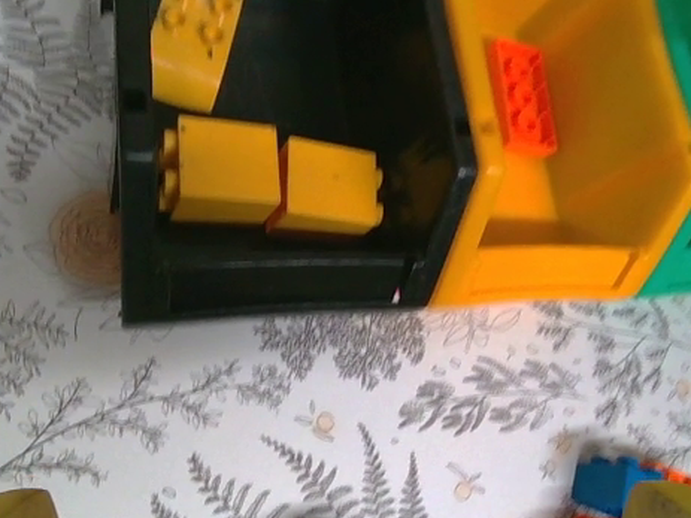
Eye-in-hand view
Q: If the arm jogs its gripper a bit to the right in the camera image, does that move it toward or away from the yellow-orange lego at [199, 11]?
A. away from
B. toward
A: A
Q: In a sideways sweep starting at the far right edge of the camera view, does the gripper line up with the yellow-orange lego at [199, 11] before or after its current spot?
A. after
B. before
A: A
Q: If the yellow-orange bin at [578, 223] were shoved to the left across the picture, would it head toward the edge or the middle?
A. the middle
B. the edge
A: A
